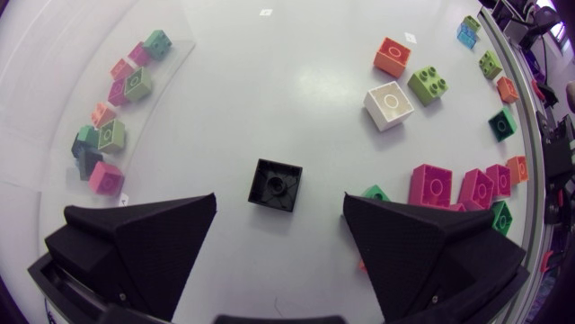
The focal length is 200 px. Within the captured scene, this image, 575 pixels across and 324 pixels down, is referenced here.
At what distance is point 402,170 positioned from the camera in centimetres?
14.9

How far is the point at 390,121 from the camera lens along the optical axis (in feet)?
0.46

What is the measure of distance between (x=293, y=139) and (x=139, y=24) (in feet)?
0.60

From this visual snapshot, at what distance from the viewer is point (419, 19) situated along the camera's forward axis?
206mm

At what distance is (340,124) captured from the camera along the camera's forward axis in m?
0.17

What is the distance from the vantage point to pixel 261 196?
142 mm

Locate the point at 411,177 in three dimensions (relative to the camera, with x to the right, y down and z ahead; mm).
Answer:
(112, 26, 146)

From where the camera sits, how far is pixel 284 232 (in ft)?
0.48

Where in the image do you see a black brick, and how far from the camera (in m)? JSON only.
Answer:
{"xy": [276, 184], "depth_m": 0.142}

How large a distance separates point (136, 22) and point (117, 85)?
0.06 m

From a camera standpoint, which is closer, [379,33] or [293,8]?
[379,33]

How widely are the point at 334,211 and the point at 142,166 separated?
19.4 cm

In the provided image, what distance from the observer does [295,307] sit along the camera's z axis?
0.409 feet

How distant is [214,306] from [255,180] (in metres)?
0.12

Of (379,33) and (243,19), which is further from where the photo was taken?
(243,19)

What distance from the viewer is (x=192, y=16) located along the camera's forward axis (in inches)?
10.21

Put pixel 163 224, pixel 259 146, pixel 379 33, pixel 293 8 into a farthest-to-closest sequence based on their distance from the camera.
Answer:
1. pixel 293 8
2. pixel 379 33
3. pixel 259 146
4. pixel 163 224

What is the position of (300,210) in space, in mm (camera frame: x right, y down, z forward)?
(17, 49, 151)
